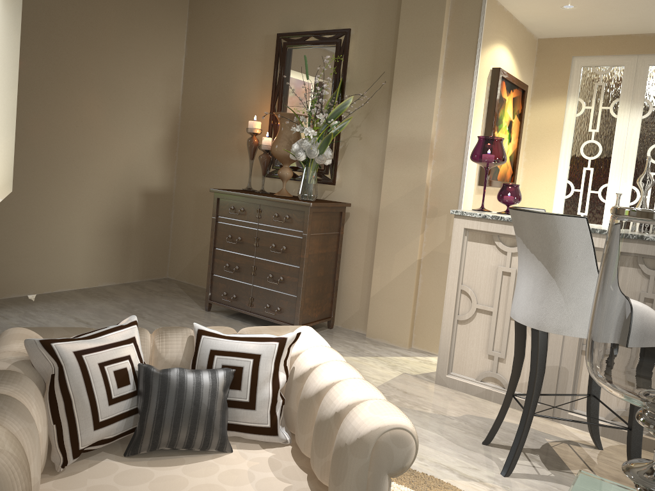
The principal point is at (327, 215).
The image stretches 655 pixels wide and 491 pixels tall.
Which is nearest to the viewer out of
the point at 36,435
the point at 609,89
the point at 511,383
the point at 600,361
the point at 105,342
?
the point at 600,361

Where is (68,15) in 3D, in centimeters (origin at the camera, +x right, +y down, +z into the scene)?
(-168, -129, 367)

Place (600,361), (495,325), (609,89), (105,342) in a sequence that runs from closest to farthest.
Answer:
(600,361) → (105,342) → (495,325) → (609,89)

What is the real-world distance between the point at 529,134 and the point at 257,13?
83.5 inches

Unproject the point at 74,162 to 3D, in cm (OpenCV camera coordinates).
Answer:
(-171, -36, 383)

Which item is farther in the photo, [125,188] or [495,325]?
[125,188]

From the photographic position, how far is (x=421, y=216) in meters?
3.27

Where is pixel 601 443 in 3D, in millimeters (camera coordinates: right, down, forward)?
(1127, 939, 2329)

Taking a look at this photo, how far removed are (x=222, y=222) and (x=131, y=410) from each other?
2449 mm

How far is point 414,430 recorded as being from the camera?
1.10m

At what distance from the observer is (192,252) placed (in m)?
4.46

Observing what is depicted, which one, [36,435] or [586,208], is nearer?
[36,435]

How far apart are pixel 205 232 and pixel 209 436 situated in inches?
127

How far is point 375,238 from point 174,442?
2405mm

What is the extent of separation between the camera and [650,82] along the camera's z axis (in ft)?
11.9

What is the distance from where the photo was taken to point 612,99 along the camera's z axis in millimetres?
3745

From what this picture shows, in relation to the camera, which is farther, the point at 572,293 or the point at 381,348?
the point at 381,348

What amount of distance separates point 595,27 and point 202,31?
9.13 ft

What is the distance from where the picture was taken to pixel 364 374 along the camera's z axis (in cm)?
286

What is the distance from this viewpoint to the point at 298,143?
3.33m

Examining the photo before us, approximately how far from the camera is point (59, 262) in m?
3.83

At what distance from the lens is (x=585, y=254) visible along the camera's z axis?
1873mm

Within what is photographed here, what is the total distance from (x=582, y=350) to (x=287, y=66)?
2562 millimetres
